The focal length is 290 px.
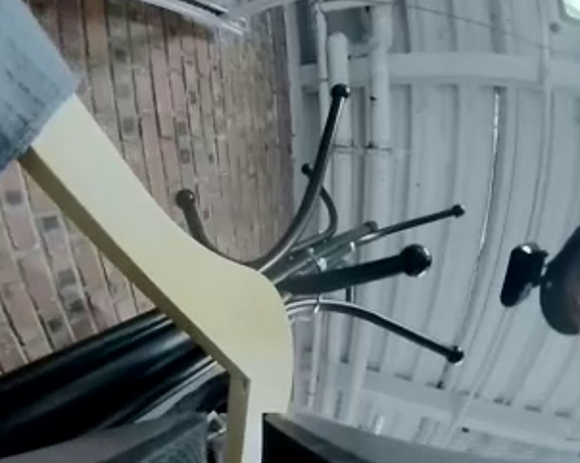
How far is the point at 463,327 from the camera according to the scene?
163.5 cm

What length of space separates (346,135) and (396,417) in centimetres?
204.2

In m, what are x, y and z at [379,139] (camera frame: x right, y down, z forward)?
(0.382, -0.392, 1.234)

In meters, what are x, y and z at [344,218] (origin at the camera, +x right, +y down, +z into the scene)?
(0.257, -0.064, 1.383)

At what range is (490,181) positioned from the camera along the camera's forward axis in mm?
1427

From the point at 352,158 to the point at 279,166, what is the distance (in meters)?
0.339

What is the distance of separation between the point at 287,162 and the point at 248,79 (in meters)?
0.449

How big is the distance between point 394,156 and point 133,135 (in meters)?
1.367

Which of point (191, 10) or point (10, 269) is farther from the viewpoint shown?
point (191, 10)

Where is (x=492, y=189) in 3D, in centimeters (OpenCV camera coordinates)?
(106.2, -23.9, 143.2)

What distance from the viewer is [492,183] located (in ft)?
4.674

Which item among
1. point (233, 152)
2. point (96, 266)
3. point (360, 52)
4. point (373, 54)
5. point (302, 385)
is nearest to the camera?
point (96, 266)

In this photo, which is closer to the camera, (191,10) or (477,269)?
(191,10)

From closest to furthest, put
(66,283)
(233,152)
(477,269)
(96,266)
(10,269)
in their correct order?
(10,269), (66,283), (96,266), (233,152), (477,269)

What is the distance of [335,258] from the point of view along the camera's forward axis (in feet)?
1.228

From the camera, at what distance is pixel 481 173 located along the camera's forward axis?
1439 mm

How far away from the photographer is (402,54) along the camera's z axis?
4.186 feet

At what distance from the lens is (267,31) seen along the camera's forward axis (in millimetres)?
1159

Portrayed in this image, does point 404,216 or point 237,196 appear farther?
point 404,216

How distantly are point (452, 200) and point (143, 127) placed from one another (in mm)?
1516

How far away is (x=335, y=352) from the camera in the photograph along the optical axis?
161.4 cm

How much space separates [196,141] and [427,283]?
1.493 meters

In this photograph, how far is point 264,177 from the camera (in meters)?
1.225
